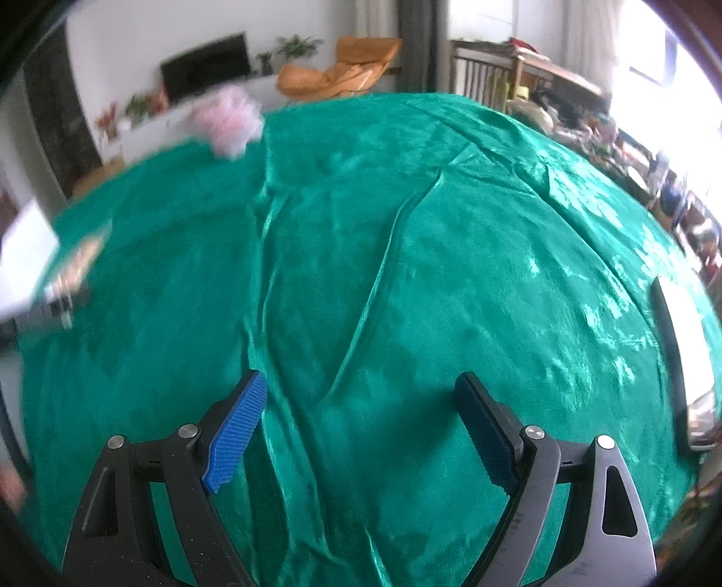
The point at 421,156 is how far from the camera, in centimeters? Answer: 25.7 cm or so.
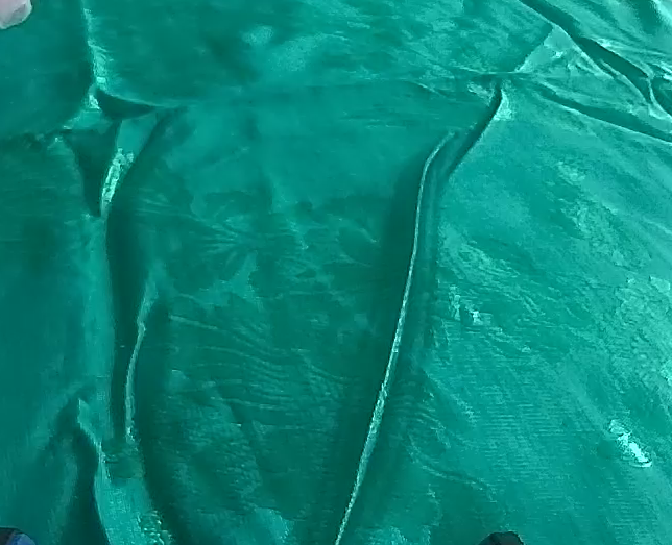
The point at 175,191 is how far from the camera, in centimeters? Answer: 19.0 cm or so.
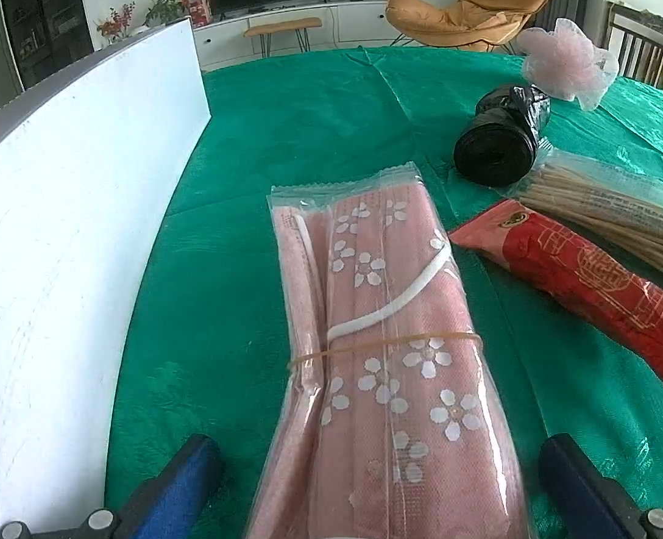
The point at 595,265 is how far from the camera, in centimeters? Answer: 11.4 cm or so.
